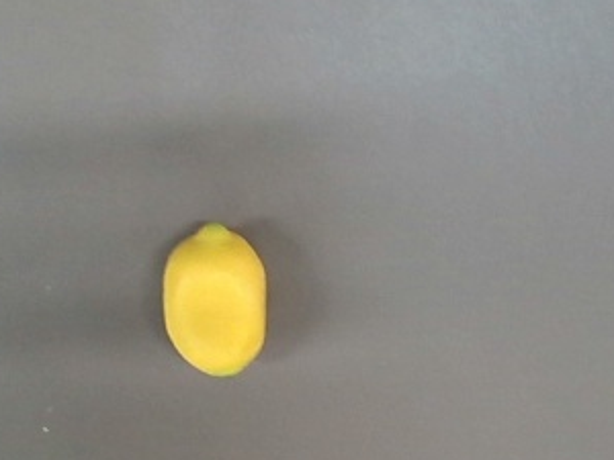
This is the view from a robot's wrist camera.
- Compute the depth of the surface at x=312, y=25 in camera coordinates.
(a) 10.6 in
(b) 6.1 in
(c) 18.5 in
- (c) 18.5 in
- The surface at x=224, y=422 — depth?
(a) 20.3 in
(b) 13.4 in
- (a) 20.3 in
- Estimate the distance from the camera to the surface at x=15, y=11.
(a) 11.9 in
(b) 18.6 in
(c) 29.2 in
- (b) 18.6 in
